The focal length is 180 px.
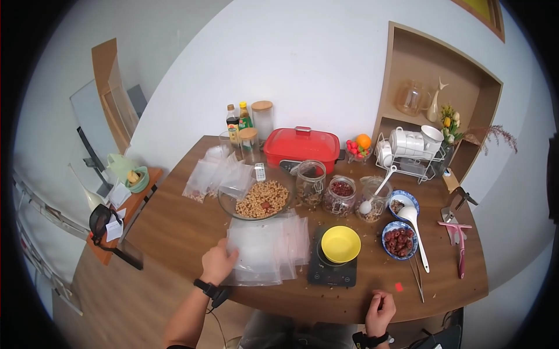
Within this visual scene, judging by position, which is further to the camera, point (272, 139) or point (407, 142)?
point (272, 139)

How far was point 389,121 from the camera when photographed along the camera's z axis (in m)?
0.765

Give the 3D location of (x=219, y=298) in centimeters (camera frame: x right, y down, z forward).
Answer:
(-18.1, 31.9, 37.2)

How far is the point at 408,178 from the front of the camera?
0.723 m

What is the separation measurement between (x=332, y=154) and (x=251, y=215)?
0.408 meters

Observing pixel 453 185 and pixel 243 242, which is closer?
pixel 243 242

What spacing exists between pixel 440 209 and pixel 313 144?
664 millimetres

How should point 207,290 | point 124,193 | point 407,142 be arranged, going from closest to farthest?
point 207,290 → point 407,142 → point 124,193

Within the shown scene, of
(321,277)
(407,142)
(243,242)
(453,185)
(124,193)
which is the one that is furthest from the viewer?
(124,193)

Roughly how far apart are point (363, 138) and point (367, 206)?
35.0 cm

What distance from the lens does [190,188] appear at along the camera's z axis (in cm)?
71.0

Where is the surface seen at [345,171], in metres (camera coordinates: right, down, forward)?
(0.266, -0.030, 0.792)

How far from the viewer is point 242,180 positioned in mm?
678

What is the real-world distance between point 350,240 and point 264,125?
25.30 inches

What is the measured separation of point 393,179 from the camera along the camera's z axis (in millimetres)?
738

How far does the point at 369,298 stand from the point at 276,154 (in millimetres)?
638

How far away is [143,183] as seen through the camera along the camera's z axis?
1.123m

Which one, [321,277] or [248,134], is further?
[248,134]

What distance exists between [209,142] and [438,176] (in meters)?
1.315

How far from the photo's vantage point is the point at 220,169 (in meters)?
0.707

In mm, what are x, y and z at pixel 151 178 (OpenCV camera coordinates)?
(-1222, 9, 1271)

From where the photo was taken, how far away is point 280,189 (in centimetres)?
67.6

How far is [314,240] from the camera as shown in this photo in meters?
0.549
